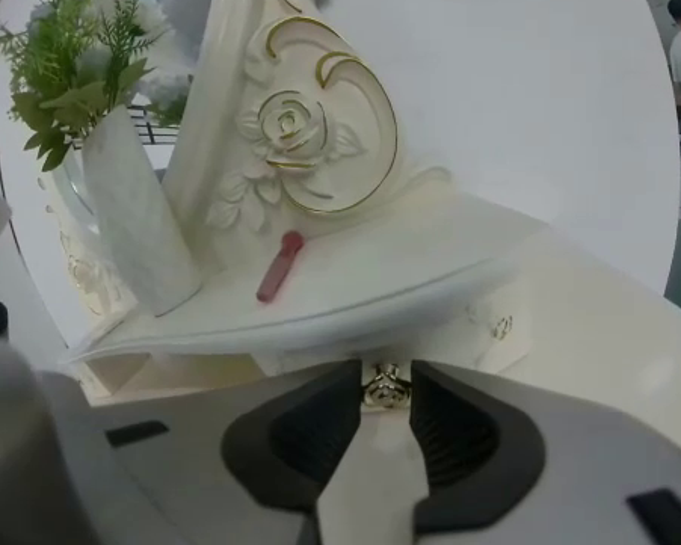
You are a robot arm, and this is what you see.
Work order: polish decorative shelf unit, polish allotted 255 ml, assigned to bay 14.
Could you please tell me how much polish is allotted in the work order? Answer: 255 ml
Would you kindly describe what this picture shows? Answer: A gripper with dark fingers is facing an ornate cream shelf with a carved rose, where a small red object lies near a white vase of greenery and pale flowers.
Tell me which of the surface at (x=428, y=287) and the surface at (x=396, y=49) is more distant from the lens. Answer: The surface at (x=396, y=49).
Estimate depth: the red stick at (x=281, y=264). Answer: 6.1 in.
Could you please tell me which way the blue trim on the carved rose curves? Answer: The trim is gold, not blue.
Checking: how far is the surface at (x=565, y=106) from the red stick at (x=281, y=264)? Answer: 12.5 in.
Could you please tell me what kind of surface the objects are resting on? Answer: They are resting on a glossy, cream-coloured shelf of an ornate piece of furniture.
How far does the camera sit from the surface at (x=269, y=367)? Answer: 5.9 in.
